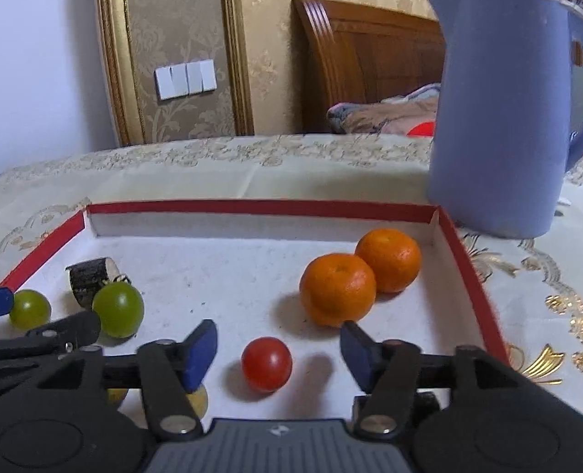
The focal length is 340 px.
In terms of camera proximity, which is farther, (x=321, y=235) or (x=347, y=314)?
(x=321, y=235)

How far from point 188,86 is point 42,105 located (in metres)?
0.434

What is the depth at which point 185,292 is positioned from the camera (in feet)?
0.757

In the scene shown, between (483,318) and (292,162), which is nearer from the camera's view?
(483,318)

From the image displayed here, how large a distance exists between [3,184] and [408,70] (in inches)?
58.74

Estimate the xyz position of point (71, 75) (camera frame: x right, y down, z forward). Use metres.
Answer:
(-0.613, -0.461, 0.734)

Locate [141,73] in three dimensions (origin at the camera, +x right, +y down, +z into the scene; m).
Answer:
(-0.401, -0.445, 0.784)

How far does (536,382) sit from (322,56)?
1118 millimetres

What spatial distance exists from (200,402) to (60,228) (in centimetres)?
22.3

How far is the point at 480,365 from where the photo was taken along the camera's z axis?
0.077 m

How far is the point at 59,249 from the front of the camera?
9.96 inches

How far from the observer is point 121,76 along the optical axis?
0.742 m

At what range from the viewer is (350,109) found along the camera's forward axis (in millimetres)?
1070

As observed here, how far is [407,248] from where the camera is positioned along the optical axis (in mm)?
207

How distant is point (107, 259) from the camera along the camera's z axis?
0.214m

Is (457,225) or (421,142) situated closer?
(457,225)

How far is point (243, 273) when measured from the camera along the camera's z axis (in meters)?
0.244

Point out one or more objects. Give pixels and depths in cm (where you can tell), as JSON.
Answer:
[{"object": "blue jug", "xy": [503, 109], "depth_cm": 23.5}, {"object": "red cherry tomato", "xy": [266, 364], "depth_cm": 15.2}, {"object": "yellowish fruit", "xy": [200, 400]}]
